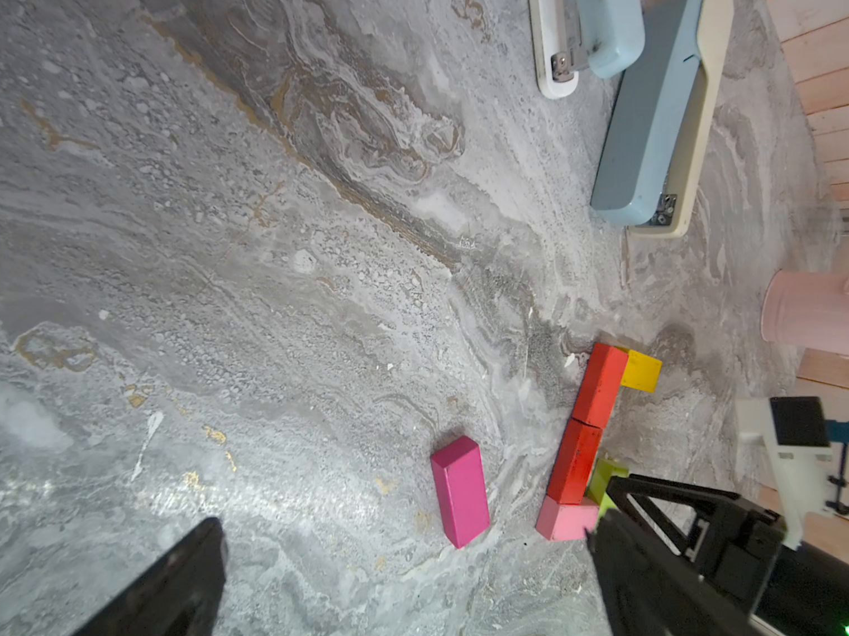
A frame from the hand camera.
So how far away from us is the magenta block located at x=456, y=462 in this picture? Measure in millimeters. The magenta block located at x=456, y=462 sits about 222 millimeters away.
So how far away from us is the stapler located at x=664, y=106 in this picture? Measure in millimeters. The stapler located at x=664, y=106 sits about 238 millimeters away.
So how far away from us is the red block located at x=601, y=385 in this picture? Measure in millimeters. The red block located at x=601, y=385 sits about 285 millimeters away.
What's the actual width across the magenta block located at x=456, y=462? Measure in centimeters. About 3.1 centimeters.
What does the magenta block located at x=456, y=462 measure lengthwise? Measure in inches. That's around 2.5 inches.
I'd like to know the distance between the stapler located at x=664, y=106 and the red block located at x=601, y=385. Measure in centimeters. Best guess: 18.1 centimeters.
